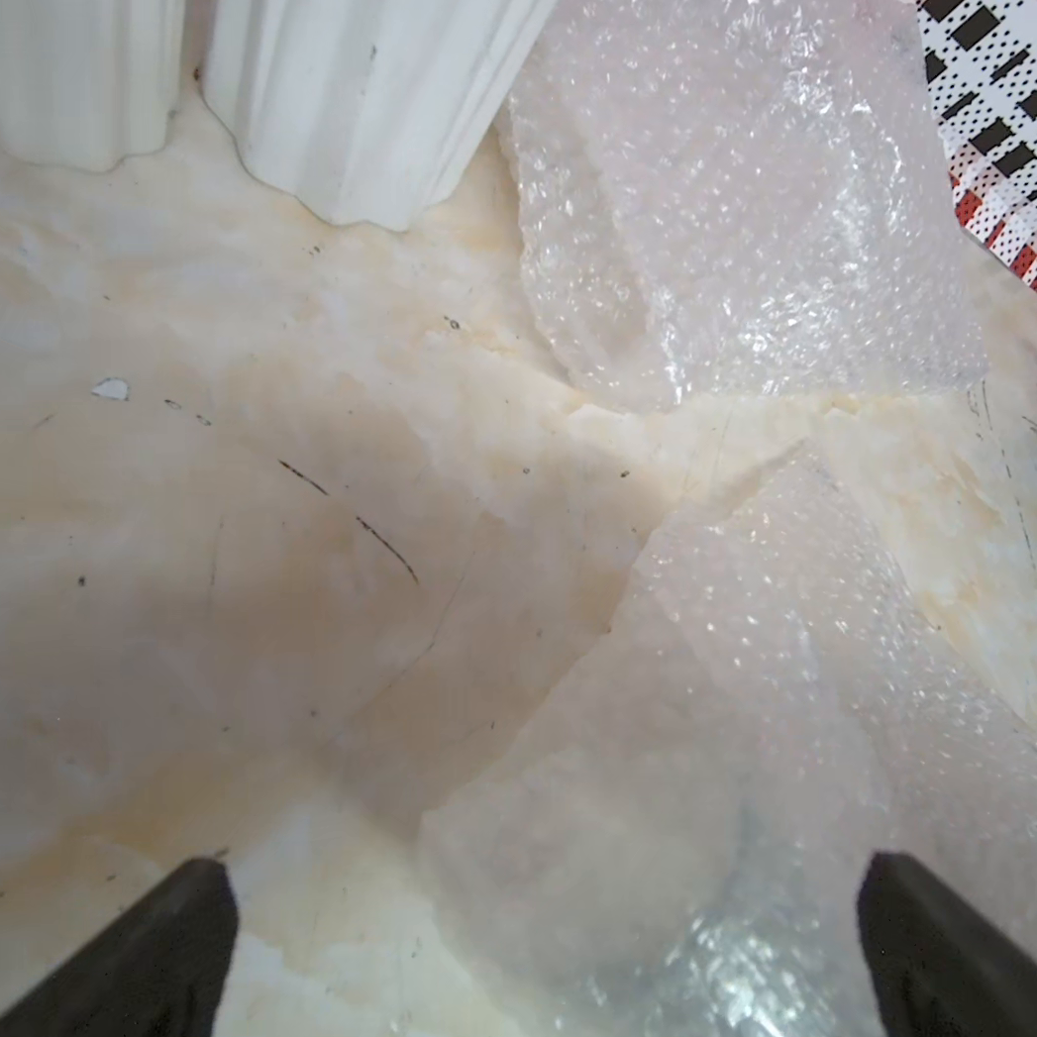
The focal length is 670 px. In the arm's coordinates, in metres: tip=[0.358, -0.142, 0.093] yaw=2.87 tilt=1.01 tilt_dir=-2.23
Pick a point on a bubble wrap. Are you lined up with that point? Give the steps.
Bubble wrap: at (722, 143)
Spot straight below the gripper: (369, 872)
Gap right in the image ≈ 0.073 m
Gap up in the image ≈ 0.201 m
Image right, in the arm's axes = (cos(yaw), sin(yaw)) = (cos(2.87), sin(2.87)) = (-0.963, 0.268)
Image up, in the arm's axes = (-sin(yaw), cos(yaw)) = (-0.268, -0.963)
Move = gap right × image right + gap up × image up = 0.073 × (-0.963, 0.268) + 0.201 × (-0.268, -0.963) = (-0.124, -0.174) m
New position = tip + move = (0.358, -0.142) + (-0.124, -0.174) = (0.234, -0.316) m
Distance to move = √((-0.124)² + (-0.174)²) = 0.214 m
Lined up (within 0.02 m)? 0.214 ≥ 0.02, so no
